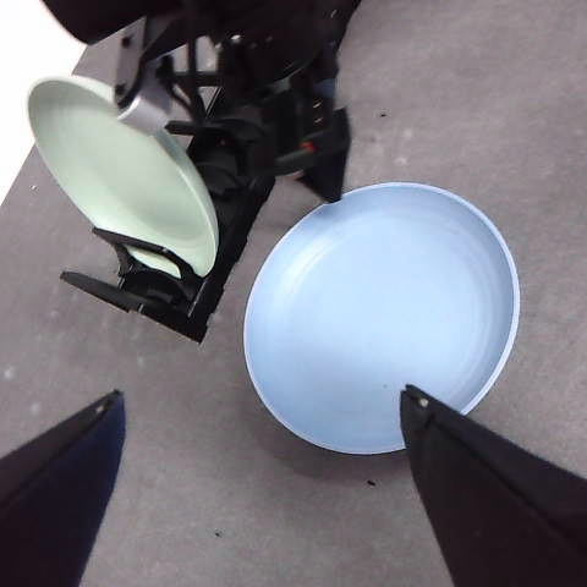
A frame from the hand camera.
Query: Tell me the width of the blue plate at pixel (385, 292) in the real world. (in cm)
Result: 19.7 cm
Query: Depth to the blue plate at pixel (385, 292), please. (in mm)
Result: 402 mm
